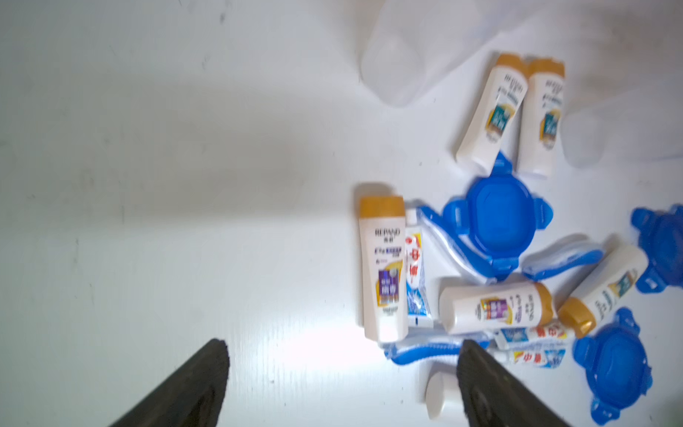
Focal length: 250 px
what is distance of the point at (261, 191) to the camera
Reply in plain English.

By my estimate, the point at (261, 191) is 214 millimetres from the camera.

Depth estimate for the point at (571, 306), please. Reply in plain English.

The point at (571, 306) appears at a camera distance of 268 millimetres.

Which one is more distant from the lens: the point at (469, 169) or the bottle at (382, 268)? Reply in plain English.

Of the point at (469, 169) and the bottle at (382, 268), the more remote from the camera is the point at (469, 169).

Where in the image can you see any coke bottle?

This photo doesn't show any coke bottle.

